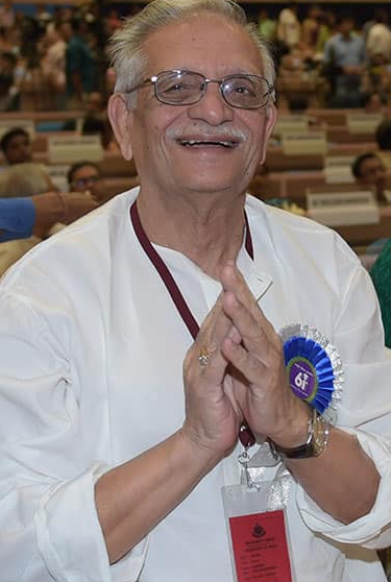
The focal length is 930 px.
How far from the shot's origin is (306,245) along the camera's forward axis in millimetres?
1478

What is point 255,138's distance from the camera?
1334mm

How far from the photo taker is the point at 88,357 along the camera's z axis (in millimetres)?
1243

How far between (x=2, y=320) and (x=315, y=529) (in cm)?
51

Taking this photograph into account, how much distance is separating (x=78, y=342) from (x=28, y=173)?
2.39 m

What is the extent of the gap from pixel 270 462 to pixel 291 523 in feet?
0.30

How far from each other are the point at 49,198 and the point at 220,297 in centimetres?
103

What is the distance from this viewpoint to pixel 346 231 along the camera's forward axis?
13.3ft

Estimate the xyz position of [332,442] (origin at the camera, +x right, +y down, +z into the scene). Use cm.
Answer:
(18, 20, 121)

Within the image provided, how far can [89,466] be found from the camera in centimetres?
123

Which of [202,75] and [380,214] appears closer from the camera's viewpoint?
[202,75]

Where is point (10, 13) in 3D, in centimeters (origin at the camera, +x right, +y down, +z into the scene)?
(-275, -414, 1384)

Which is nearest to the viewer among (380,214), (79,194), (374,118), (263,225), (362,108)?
(263,225)

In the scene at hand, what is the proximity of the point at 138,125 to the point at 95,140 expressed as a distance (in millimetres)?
4562

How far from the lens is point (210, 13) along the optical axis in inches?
52.4

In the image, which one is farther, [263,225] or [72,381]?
[263,225]

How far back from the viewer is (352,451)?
4.06 ft

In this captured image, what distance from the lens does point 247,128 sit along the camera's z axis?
4.33 feet

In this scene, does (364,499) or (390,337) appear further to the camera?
(390,337)

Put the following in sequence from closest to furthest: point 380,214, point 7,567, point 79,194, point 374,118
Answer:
point 7,567, point 79,194, point 380,214, point 374,118

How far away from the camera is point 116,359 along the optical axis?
1.25m

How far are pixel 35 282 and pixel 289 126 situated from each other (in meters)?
6.43

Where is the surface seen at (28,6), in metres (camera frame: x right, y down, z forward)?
(-2.78, -4.74, 15.52)
